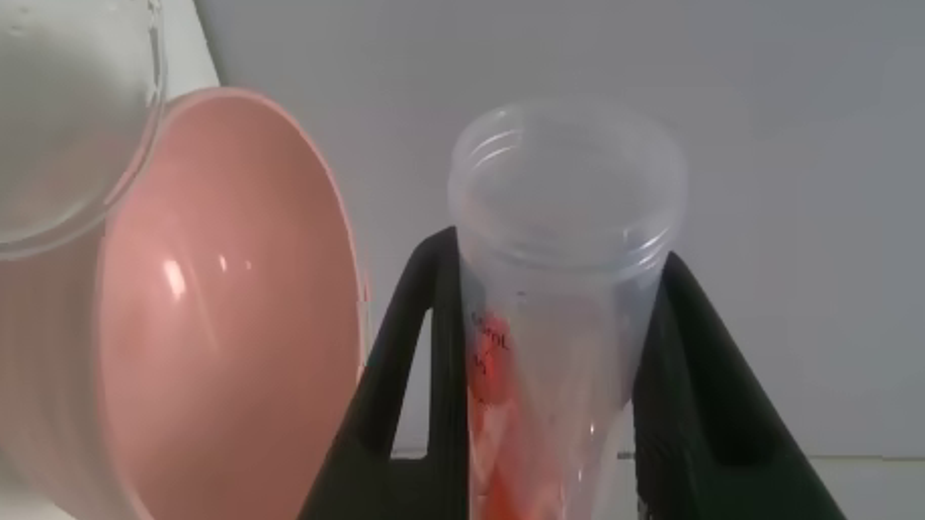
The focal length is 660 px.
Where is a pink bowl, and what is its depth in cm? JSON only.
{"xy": [166, 330], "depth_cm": 24.3}
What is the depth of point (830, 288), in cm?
31.7
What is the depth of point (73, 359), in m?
0.144
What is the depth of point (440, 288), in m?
0.111
